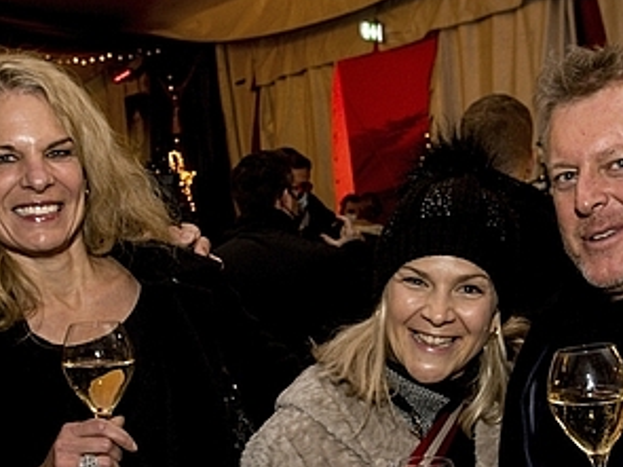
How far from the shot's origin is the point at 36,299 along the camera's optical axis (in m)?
2.04

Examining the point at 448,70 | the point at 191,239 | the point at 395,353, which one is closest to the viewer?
the point at 395,353

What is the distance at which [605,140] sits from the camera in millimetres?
1617

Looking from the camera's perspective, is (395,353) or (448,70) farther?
(448,70)

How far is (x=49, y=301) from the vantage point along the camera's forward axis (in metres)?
2.05

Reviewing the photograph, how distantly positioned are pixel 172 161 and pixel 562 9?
17.3ft

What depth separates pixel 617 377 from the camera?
136 cm

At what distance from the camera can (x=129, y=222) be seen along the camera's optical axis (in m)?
2.23

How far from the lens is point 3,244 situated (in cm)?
202

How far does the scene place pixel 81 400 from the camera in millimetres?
1864

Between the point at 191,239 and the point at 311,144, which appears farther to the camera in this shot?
the point at 311,144

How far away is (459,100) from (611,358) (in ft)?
19.1

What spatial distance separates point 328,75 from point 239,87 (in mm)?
1686

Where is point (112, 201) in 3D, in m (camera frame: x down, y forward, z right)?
(-0.07, 2.18, -0.45)

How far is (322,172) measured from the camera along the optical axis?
8.91m

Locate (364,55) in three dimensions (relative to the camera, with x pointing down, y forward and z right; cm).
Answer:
(-143, 802, 43)

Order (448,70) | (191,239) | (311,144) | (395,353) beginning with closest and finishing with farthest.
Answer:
(395,353), (191,239), (448,70), (311,144)

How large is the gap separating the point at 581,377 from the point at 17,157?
3.96 ft

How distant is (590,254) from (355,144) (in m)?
6.61

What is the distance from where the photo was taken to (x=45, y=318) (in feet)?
6.65

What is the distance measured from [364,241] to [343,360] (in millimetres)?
2176

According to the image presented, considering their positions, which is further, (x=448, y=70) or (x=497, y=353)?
(x=448, y=70)

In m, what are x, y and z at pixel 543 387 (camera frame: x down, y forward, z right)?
(0.28, 1.70, 0.42)
